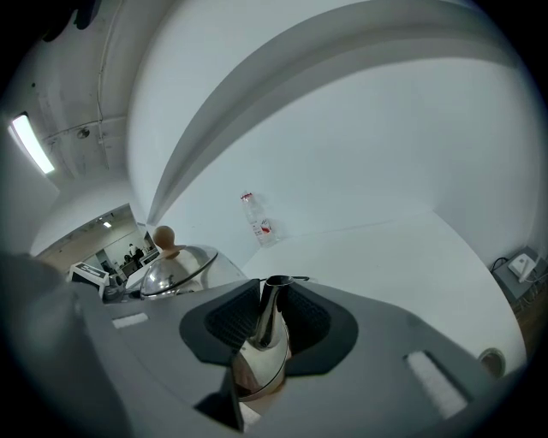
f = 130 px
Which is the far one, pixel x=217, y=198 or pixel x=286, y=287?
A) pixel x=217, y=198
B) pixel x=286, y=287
A)
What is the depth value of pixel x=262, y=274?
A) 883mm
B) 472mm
B)
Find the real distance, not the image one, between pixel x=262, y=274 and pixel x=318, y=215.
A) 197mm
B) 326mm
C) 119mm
B)
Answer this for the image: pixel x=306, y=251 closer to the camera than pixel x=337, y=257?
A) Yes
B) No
B)
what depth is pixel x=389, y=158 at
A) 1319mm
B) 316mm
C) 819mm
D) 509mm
B)
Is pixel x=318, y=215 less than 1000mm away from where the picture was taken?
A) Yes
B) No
A)
